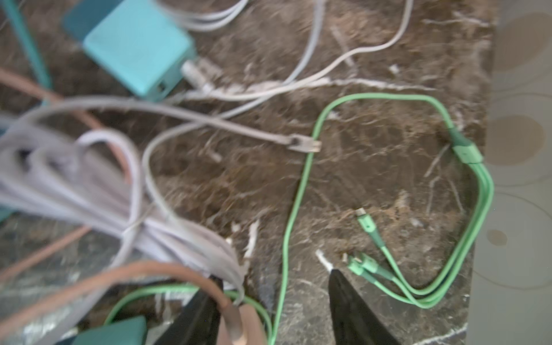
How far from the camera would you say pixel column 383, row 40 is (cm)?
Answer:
Approx. 16.3 cm.
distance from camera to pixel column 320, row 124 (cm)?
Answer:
Approx. 14.9 cm.
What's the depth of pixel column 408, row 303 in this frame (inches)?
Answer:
Approx. 7.1 in.
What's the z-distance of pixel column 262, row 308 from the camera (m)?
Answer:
Approx. 0.143 m.
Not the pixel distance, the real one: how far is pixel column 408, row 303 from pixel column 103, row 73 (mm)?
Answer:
Approx. 290 mm.
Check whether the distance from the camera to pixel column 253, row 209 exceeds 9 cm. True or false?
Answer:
True.
